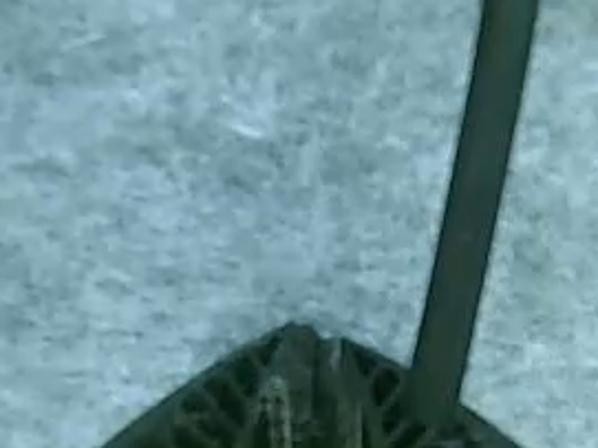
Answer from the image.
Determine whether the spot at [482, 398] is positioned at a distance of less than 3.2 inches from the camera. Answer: Nope.
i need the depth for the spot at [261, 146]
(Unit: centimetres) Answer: 10.9 centimetres.
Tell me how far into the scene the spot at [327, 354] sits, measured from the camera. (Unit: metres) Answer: 0.113 metres.
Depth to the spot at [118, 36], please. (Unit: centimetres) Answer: 10.6 centimetres.
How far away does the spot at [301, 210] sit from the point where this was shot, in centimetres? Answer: 11.2 centimetres.
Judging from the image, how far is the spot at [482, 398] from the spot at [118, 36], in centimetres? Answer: 5.9 centimetres.
